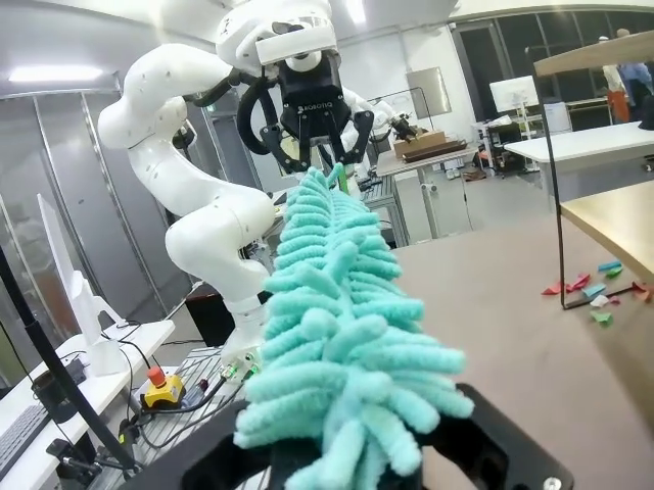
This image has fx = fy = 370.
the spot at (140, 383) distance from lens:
0.790 metres
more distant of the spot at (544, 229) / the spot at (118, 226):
the spot at (118, 226)
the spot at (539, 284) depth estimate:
0.540 metres
